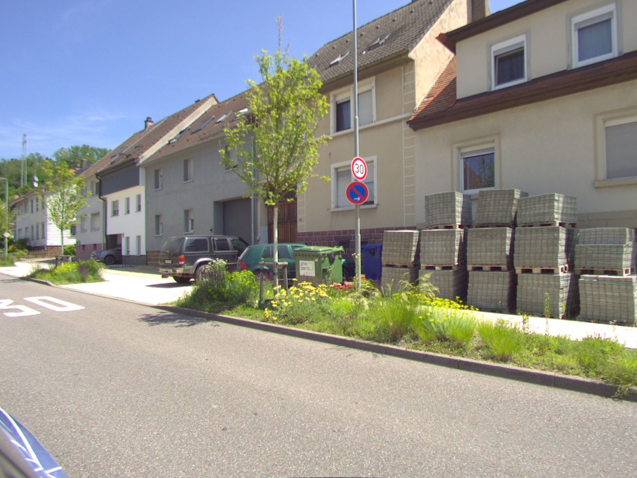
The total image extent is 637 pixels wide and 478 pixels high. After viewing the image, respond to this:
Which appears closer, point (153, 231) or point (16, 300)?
point (16, 300)

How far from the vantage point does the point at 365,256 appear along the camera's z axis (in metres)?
14.0

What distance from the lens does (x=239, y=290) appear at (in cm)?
886

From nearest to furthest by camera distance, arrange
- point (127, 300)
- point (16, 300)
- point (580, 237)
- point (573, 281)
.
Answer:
point (573, 281) → point (580, 237) → point (127, 300) → point (16, 300)

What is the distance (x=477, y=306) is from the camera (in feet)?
26.7

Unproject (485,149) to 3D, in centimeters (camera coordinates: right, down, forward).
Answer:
(487, -251, 1130)

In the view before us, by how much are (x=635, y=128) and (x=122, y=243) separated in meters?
29.8

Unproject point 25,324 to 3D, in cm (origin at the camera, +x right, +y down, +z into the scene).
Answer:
(-580, 164, 817)

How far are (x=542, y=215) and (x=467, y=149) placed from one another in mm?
4261

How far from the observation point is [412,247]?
30.7 ft

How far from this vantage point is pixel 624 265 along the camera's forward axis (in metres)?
7.00

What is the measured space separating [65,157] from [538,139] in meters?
19.5

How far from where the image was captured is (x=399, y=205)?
1314 cm

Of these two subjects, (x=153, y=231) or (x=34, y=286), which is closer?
(x=34, y=286)

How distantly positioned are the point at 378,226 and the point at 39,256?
4034 centimetres

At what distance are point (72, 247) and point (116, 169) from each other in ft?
57.5

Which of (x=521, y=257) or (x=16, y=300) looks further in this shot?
(x=16, y=300)

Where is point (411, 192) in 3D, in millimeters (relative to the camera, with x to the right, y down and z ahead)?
(3032, -1461, 12832)

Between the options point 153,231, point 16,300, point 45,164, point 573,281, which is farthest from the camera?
point 153,231

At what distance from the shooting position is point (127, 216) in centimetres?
2878

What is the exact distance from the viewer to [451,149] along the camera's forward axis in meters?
11.9

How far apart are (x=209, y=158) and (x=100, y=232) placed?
1665 cm

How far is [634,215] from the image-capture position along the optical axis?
8.74 m
